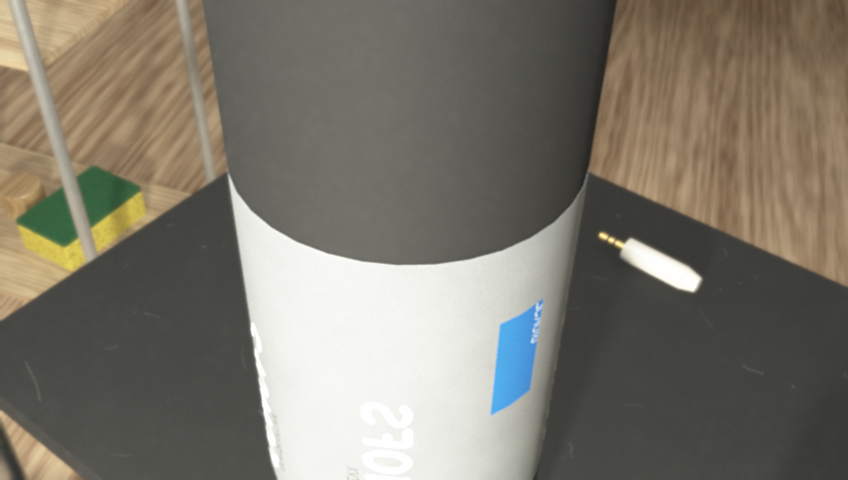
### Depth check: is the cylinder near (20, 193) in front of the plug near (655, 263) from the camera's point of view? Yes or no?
No

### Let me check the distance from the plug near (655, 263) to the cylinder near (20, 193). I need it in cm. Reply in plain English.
Approximately 67.4 cm.

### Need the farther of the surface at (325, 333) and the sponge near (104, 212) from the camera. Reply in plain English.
The sponge near (104, 212), by depth.

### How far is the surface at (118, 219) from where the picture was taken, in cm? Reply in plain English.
Its depth is about 87.9 cm.

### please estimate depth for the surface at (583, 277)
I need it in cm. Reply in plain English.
The camera is 42.1 cm from the surface at (583, 277).

